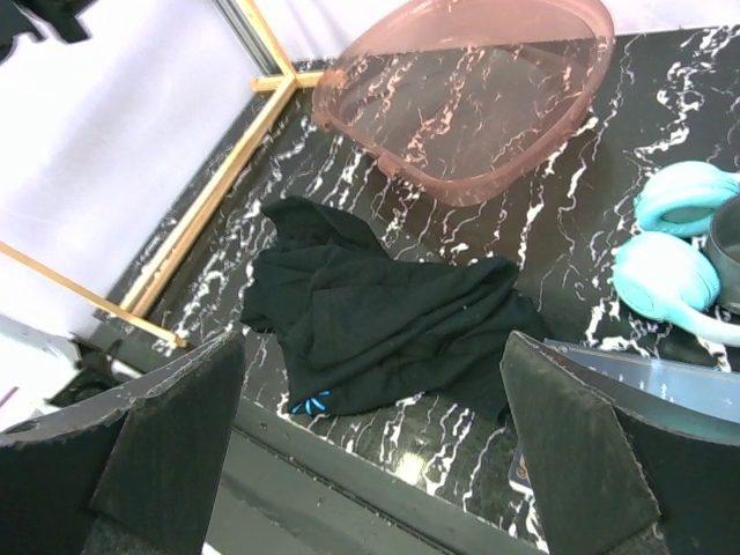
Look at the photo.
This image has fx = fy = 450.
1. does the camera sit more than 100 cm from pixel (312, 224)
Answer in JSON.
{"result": false}
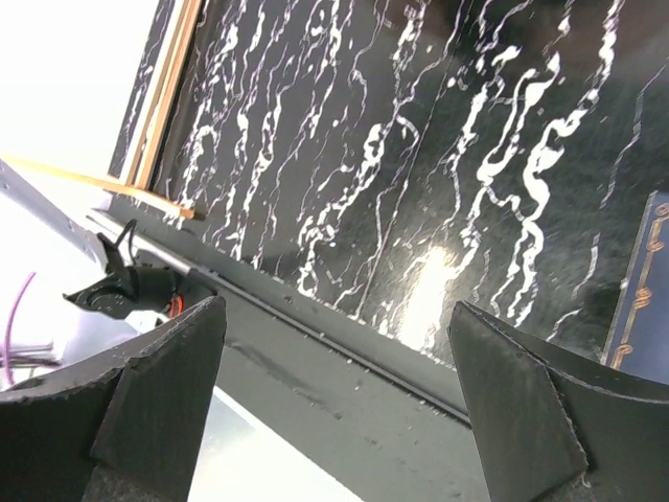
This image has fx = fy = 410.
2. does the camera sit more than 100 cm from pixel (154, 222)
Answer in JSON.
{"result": false}
